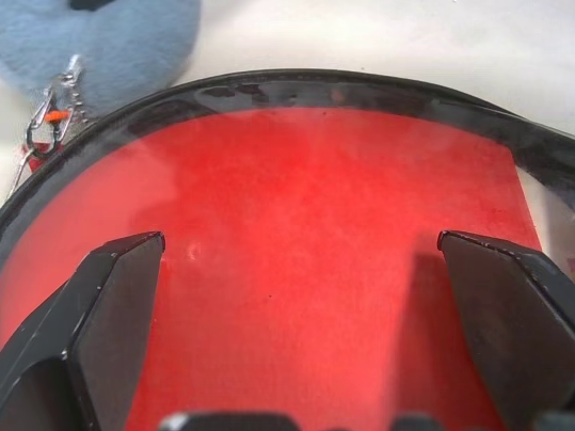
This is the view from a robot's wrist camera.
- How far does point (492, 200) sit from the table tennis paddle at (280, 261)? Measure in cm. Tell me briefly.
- Straight line: 7 cm.
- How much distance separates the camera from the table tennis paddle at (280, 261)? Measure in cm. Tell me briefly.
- The camera is 11 cm from the table tennis paddle at (280, 261).
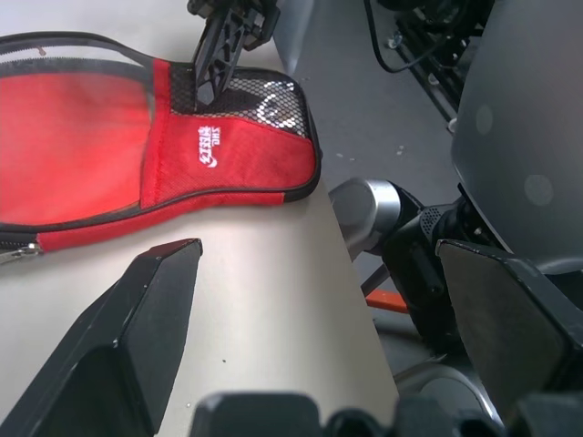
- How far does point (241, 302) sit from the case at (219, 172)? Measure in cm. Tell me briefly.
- Straight line: 9 cm.
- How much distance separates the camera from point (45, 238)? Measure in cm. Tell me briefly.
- The camera is 21 cm from point (45, 238).
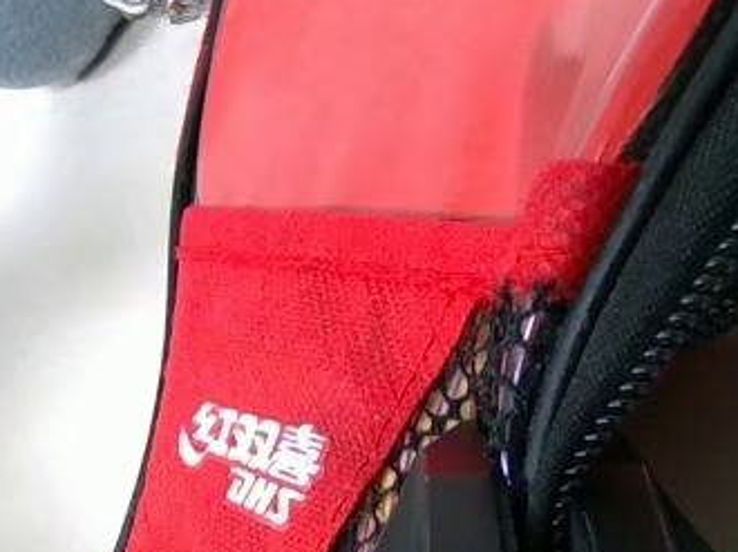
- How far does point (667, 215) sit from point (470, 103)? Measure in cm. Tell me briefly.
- Straight line: 6 cm.
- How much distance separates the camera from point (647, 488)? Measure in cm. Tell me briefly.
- The camera is 7 cm from point (647, 488).
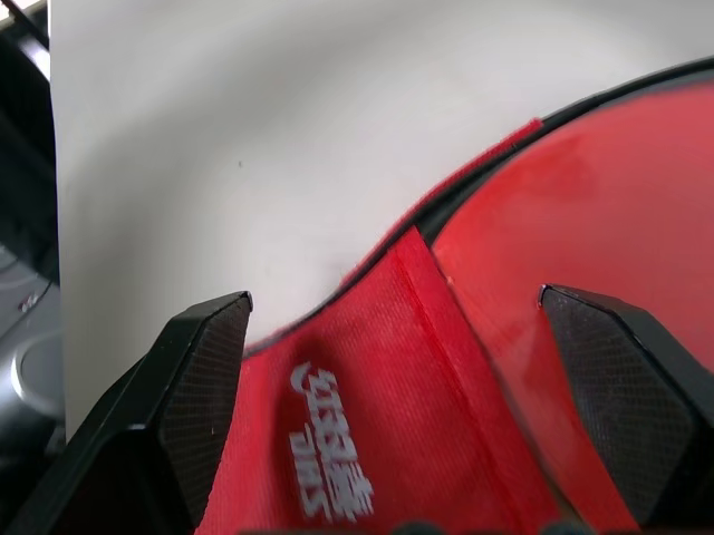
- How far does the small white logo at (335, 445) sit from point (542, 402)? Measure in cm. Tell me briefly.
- Straight line: 5 cm.
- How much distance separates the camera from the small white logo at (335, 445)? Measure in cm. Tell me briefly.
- The camera is 10 cm from the small white logo at (335, 445).
